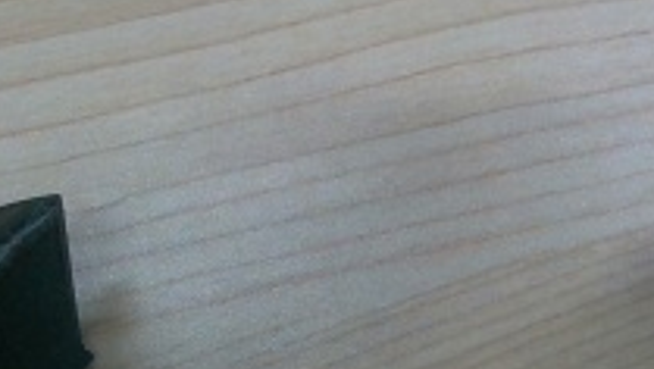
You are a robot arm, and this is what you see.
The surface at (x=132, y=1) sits 95 millimeters from the camera.
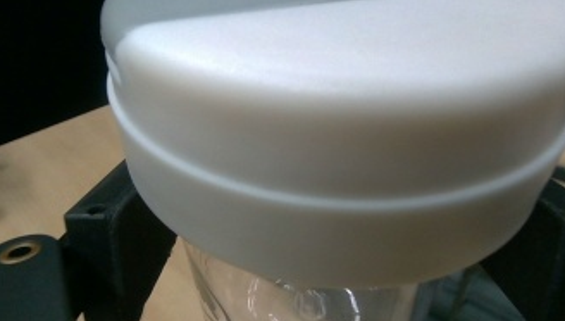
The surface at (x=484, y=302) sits 227 millimeters from the camera.
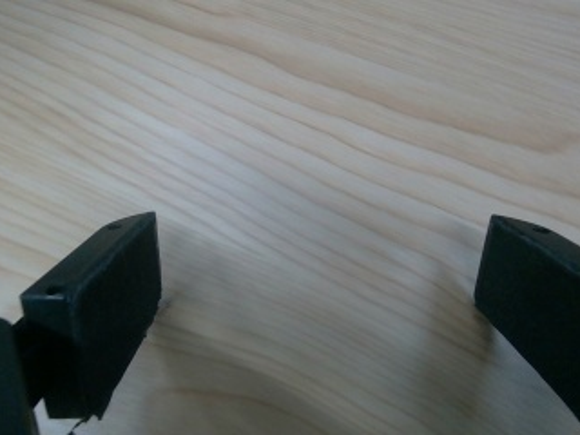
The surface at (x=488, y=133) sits 131 millimeters from the camera.
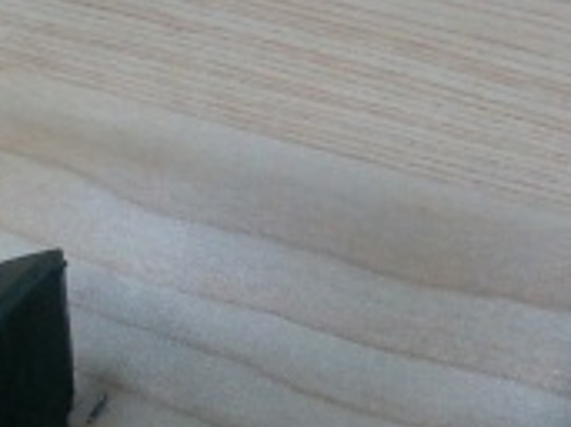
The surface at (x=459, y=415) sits 99 millimeters from the camera.
